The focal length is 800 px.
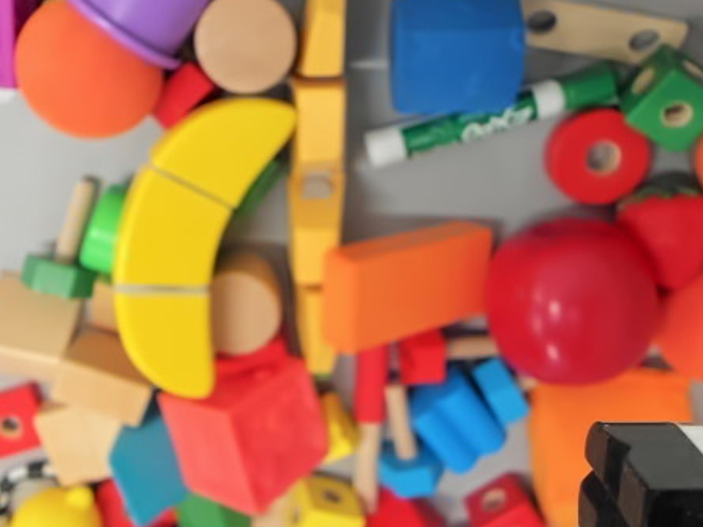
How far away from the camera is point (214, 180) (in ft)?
1.111

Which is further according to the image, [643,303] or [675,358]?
[675,358]

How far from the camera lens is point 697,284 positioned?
1.305 feet

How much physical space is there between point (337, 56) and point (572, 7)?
0.116 metres

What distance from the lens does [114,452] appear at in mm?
389

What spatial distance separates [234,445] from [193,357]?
47 mm

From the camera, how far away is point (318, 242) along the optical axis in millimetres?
368

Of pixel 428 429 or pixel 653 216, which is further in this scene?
pixel 428 429

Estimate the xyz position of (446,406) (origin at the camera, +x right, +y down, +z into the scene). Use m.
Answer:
(0.048, 0.072, 0.413)

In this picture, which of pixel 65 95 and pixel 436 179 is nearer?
pixel 65 95

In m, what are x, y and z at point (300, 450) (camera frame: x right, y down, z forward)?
(-0.025, 0.093, 0.399)

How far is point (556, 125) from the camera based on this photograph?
0.402 meters

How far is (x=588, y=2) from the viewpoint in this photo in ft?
1.226

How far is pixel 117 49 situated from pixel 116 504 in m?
0.256

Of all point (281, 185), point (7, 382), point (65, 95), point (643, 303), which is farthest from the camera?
point (7, 382)

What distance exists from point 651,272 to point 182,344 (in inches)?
8.59

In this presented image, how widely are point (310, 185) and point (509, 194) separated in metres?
0.105

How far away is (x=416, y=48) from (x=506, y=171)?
98 mm

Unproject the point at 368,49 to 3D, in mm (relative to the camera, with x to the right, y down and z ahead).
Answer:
(8, -104, 384)

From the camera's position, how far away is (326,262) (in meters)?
0.367

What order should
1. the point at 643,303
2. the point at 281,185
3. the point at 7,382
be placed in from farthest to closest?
1. the point at 7,382
2. the point at 281,185
3. the point at 643,303

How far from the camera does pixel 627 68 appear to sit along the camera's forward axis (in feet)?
1.299

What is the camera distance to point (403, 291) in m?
0.374
